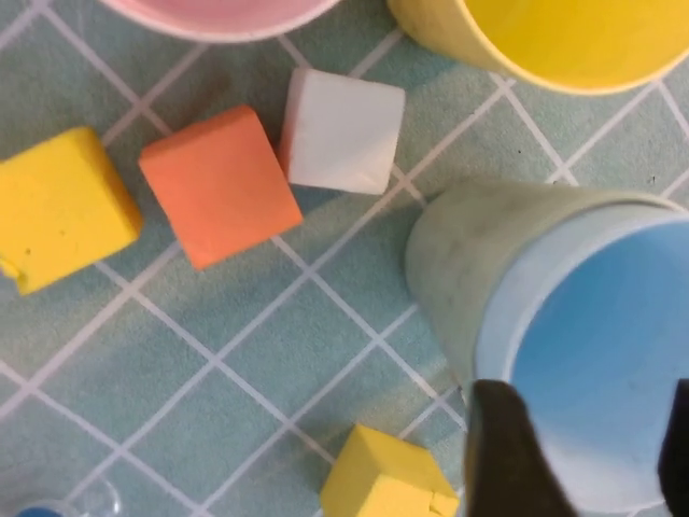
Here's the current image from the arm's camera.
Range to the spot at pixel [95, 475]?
About 24.3 cm.
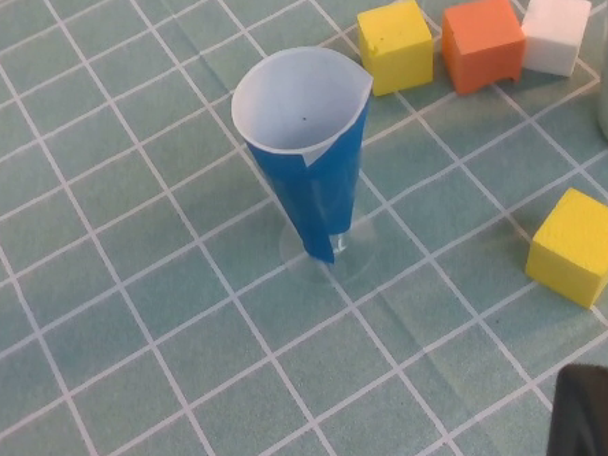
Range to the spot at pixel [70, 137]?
About 49.9 cm.
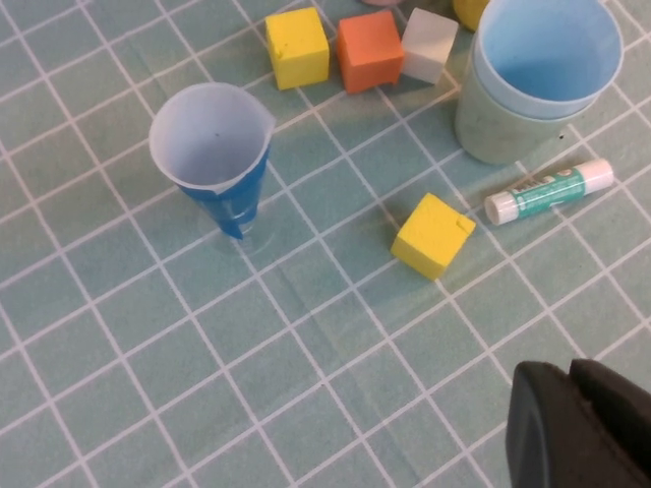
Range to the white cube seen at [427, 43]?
About 41.5 cm.
